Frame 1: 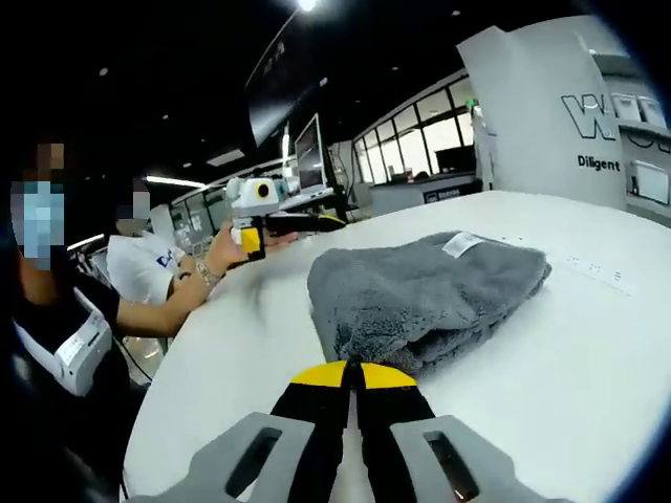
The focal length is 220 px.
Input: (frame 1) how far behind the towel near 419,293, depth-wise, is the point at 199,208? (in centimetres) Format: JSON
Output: {"value_cm": 491.3}
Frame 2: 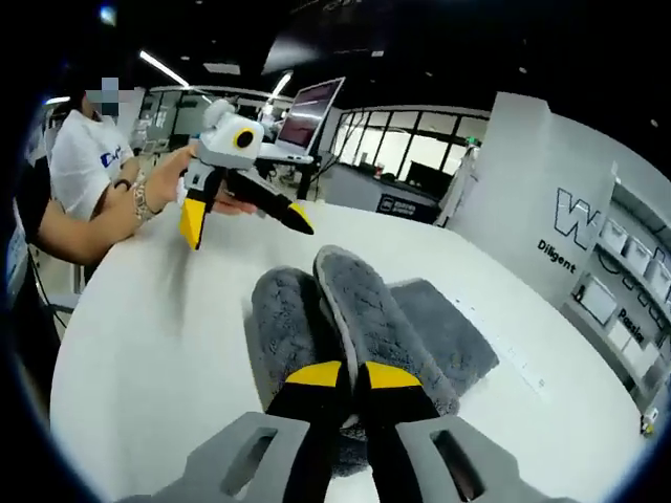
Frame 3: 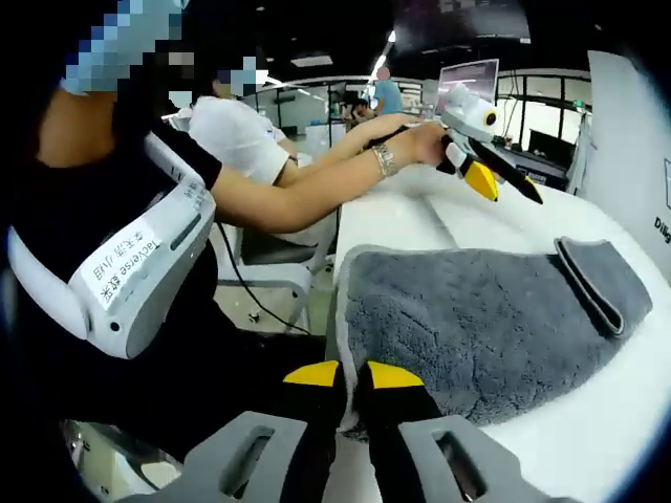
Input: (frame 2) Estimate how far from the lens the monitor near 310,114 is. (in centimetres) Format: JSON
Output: {"value_cm": 52.3}
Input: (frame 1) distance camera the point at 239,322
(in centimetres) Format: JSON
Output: {"value_cm": 27.9}
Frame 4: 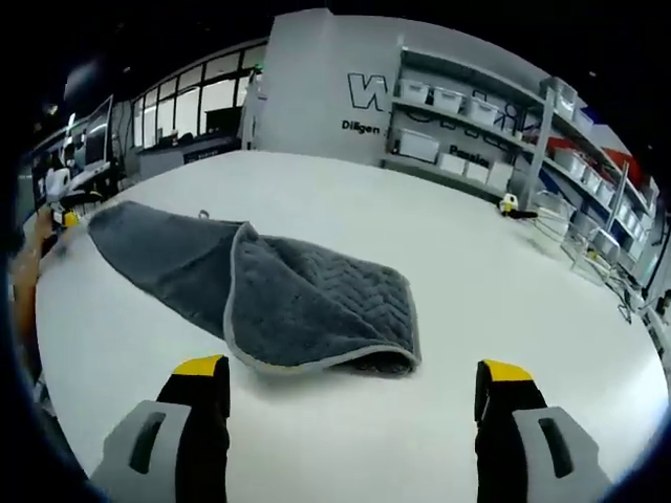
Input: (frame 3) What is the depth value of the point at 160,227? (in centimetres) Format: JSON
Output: {"value_cm": 9.7}
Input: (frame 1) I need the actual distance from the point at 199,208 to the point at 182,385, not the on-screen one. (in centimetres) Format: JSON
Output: {"value_cm": 650.9}
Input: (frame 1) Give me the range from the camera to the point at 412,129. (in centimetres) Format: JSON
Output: {"value_cm": 391.7}
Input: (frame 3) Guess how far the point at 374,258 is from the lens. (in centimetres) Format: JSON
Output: {"value_cm": 19.5}
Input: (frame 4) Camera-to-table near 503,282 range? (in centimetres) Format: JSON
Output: {"value_cm": 31.7}
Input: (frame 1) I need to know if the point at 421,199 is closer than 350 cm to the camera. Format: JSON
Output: {"value": true}
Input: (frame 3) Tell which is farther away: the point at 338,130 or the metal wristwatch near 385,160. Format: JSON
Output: {"value": "point at 338,130"}
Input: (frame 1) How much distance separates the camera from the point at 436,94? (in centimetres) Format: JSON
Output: {"value_cm": 285.0}
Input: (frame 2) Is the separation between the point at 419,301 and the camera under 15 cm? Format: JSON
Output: {"value": false}
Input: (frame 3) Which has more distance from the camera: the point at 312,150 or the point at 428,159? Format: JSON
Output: {"value": "point at 312,150"}
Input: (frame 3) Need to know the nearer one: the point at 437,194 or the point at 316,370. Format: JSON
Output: {"value": "point at 316,370"}
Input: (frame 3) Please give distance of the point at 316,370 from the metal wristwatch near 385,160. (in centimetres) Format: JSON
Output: {"value_cm": 29.8}
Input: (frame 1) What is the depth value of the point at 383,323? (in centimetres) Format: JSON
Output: {"value_cm": 13.5}
